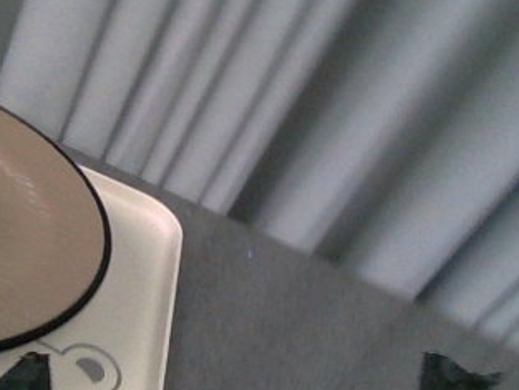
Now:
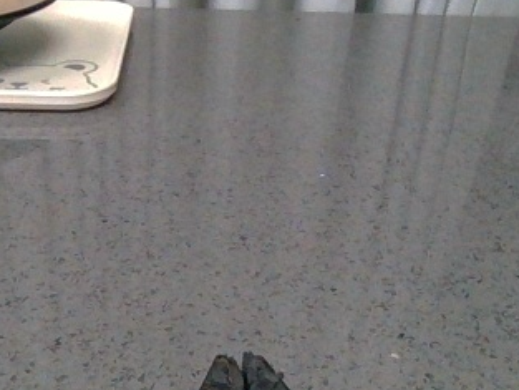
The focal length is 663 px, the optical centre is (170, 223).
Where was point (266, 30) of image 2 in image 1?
[325, 317]
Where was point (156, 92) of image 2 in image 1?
out of view
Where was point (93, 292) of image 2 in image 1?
out of view
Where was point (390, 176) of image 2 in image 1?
out of view
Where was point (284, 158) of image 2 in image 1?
out of view
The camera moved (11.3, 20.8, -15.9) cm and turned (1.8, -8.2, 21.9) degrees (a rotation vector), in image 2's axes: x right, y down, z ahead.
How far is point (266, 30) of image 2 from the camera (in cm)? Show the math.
Match in image 1: (325, 317)
Lens distortion: small
Without the rotation = (325, 317) rotated by (-1.8, 8.2, -21.9) degrees = (458, 256)
Parallax in y = 256 - 30 = 226 px
Pixels from centre = 256 - 223 = 33 px
Depth = (focal length * move down - pixels from centre * move ahead) / parallax = (663 * 20.8 - 33 * (-15.9)) / 226 = (13790.4 - (-524.7)) / 226 = 14315.1 / 226 = 63.3 cm
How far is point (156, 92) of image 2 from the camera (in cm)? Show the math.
Match in image 1: out of view, so can't triangulate
Estimated depth: about 47.0 cm
